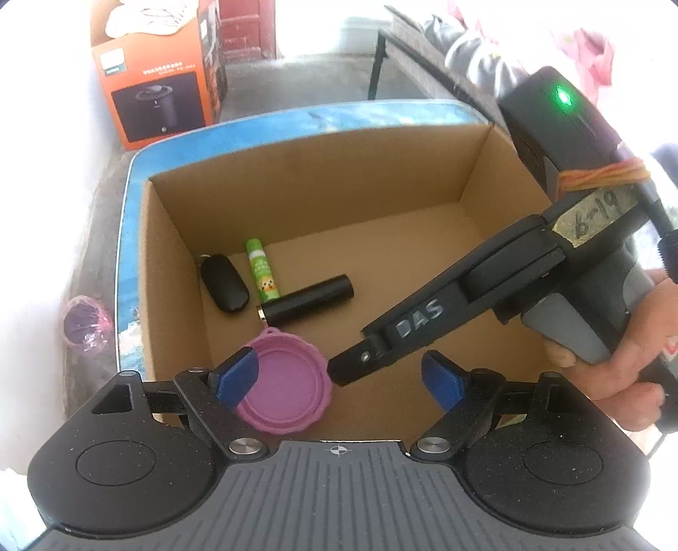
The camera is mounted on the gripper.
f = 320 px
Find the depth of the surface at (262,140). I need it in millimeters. 386
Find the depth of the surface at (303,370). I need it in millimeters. 208
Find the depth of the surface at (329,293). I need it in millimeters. 255
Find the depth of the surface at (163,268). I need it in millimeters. 180
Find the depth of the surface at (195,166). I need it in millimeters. 196
